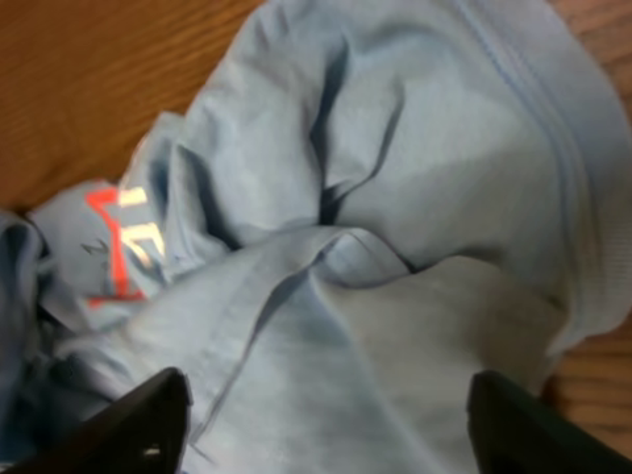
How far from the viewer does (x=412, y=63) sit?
0.152m

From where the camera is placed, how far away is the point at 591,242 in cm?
12.0

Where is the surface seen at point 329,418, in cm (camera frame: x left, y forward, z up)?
(-0.5, 15.6, -6.6)

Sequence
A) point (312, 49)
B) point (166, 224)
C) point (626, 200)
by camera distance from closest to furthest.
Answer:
point (626, 200) → point (312, 49) → point (166, 224)

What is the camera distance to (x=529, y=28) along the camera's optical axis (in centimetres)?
12.7

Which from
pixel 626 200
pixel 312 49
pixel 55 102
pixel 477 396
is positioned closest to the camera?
pixel 477 396

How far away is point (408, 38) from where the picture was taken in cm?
14.5

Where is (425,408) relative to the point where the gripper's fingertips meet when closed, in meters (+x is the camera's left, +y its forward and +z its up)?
(-0.033, 0.041, -0.021)

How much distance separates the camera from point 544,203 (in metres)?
0.143

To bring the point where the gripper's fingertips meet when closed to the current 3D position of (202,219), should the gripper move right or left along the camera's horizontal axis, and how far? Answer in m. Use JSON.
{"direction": "left", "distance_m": 0.044}

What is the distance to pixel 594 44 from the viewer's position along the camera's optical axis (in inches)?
5.01

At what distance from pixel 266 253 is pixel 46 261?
185mm

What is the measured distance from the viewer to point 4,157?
0.913ft

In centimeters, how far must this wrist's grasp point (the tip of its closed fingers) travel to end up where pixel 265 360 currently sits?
6.6

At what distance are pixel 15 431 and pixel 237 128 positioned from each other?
0.802 feet

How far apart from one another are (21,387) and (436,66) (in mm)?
288

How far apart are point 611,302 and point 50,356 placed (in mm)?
287

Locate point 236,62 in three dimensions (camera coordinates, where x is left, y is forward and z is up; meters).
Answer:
(0.026, 0.141, 0.058)

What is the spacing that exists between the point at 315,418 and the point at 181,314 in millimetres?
65

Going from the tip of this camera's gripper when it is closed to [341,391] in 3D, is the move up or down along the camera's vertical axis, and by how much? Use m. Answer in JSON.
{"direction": "down", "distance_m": 0.023}

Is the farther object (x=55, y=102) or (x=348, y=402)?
(x=55, y=102)

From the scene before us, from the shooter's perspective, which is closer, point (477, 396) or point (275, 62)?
point (477, 396)

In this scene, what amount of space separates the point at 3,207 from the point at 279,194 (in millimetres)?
240

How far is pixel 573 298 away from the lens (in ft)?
0.383

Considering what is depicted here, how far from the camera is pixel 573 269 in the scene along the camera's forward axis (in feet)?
0.392

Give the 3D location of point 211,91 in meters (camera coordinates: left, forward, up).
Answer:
(0.035, 0.146, 0.050)

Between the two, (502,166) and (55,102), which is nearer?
(502,166)
